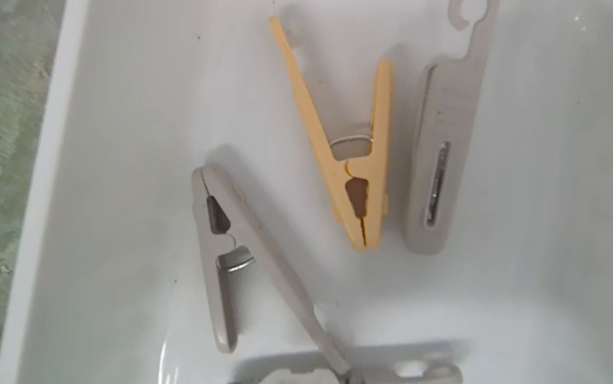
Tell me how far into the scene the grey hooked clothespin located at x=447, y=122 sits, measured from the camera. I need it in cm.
14.0 cm.
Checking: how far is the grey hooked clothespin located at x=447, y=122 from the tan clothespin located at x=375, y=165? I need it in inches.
1.0 in.
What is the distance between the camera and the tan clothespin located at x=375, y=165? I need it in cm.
15.1 cm.
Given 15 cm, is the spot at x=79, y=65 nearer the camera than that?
Yes.
